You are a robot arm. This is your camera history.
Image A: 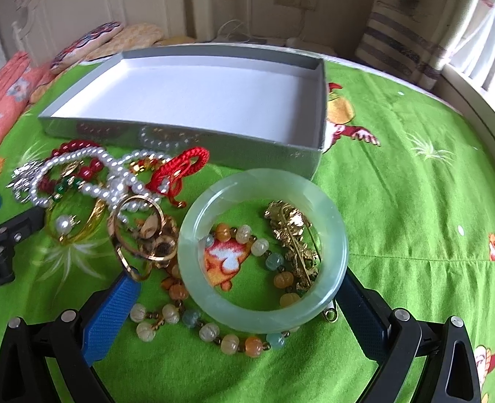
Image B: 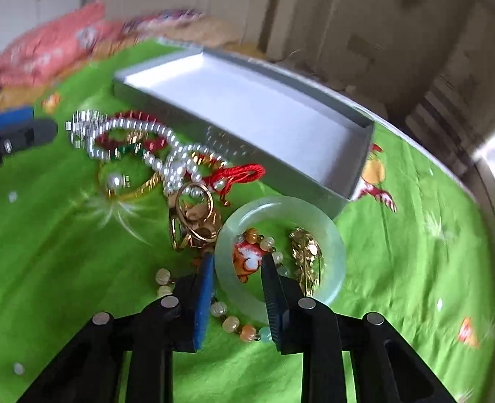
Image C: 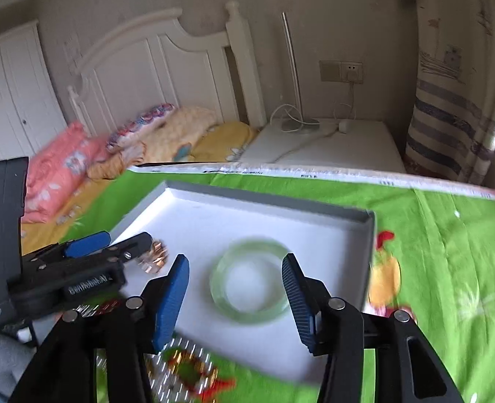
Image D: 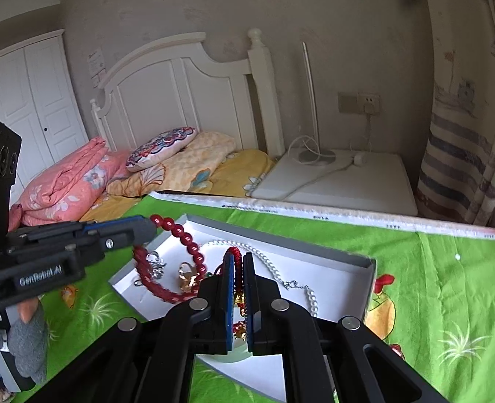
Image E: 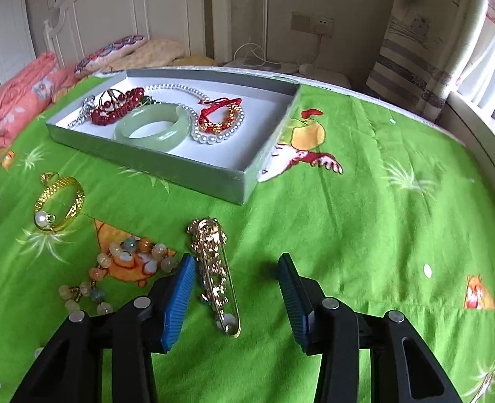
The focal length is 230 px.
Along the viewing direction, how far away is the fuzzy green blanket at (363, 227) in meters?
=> 0.147 meters or so.
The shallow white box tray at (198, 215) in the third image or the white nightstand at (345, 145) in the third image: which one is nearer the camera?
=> The shallow white box tray is closer to the camera.
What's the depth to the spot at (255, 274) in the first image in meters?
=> Looks like 0.115 meters.
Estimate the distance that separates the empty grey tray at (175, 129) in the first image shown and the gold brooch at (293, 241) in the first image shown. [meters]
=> Looks like 0.100 meters.
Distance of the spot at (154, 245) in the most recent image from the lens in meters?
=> It's roughly 0.135 meters from the lens.
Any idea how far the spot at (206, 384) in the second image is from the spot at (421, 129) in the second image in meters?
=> Best guess: 0.803 meters.
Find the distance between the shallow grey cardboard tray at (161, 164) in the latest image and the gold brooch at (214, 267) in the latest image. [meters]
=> It comes to 0.085 meters.
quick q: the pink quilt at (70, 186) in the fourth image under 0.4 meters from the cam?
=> No.
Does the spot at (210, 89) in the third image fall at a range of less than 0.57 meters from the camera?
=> No.
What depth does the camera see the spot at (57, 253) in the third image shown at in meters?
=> Roughly 0.154 meters from the viewpoint.
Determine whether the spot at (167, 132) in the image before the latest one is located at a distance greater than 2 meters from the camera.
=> No.
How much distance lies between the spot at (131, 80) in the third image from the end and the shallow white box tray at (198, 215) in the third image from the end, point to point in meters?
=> That's roughly 1.197 meters.
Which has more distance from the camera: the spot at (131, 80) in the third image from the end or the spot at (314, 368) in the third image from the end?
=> I'd go with the spot at (131, 80) in the third image from the end.
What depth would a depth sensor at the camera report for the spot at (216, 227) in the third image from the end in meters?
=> Depth: 0.269 meters.
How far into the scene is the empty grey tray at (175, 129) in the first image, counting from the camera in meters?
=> Roughly 0.136 meters from the viewpoint.
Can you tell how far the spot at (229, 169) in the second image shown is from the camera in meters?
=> Around 0.148 meters.
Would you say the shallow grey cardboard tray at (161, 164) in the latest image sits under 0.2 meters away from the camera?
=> Yes.
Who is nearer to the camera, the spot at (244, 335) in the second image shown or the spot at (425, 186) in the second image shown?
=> The spot at (244, 335) in the second image shown is in front.
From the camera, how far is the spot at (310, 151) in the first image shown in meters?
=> Depth: 0.124 meters.
